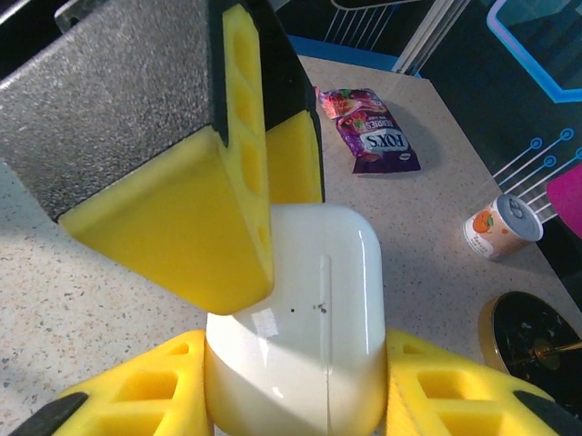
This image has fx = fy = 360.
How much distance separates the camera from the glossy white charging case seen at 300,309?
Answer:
~8.0 centimeters
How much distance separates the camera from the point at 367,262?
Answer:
~8.6 centimeters
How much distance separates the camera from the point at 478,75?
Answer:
~64.7 centimeters
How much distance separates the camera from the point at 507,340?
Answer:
~40.1 centimeters
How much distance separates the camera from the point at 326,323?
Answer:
~7.9 centimeters
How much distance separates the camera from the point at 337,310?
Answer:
~8.0 centimeters
